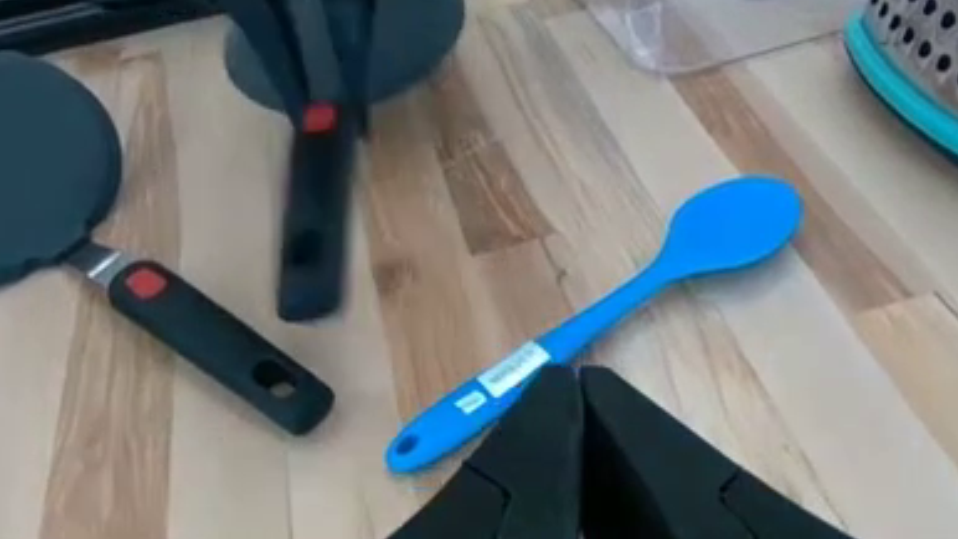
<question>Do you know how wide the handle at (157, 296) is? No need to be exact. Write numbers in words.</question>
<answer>Two centimetres</answer>
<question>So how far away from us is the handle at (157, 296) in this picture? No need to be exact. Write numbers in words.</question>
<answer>Thirty-three centimetres</answer>
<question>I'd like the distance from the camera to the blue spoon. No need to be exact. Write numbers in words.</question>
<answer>Thirty-four centimetres</answer>
